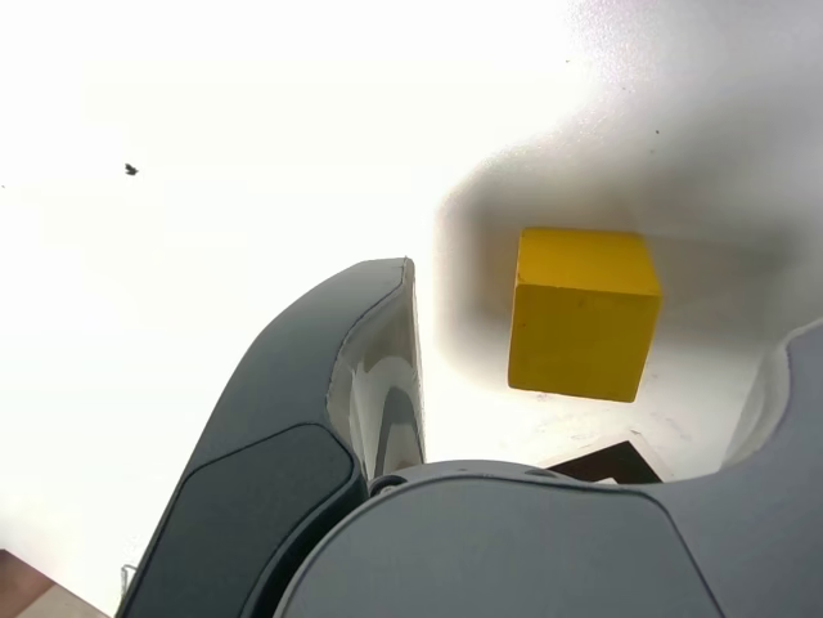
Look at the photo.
The width across the cube works out to 4 cm.
